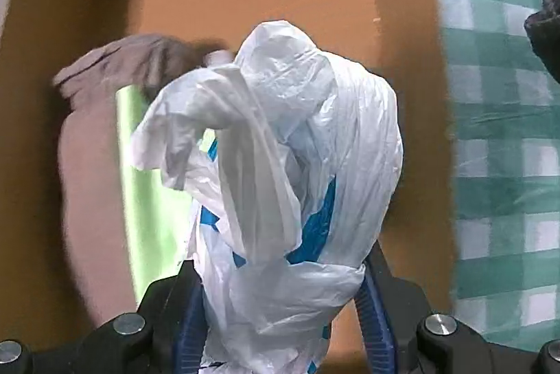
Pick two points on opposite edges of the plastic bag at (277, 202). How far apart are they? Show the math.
True size: about 5.1 cm
Edges: (195, 229), (401, 164)
Apparent size = sqrt((401 - 195)^2 + (229 - 164)^2) = 216 px
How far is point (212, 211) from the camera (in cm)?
9.7
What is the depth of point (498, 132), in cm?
29.0
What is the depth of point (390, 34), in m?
0.268
